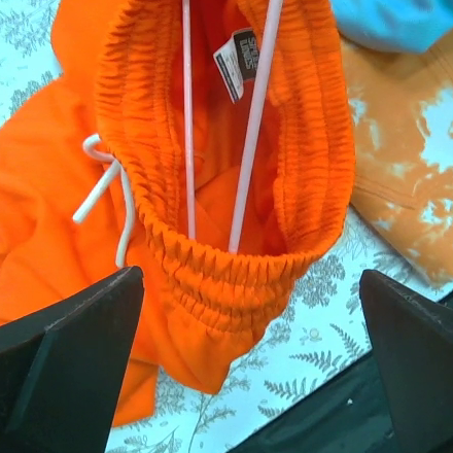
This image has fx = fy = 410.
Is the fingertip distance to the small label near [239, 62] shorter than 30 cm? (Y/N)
Y
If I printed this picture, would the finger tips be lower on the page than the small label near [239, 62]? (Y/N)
Y
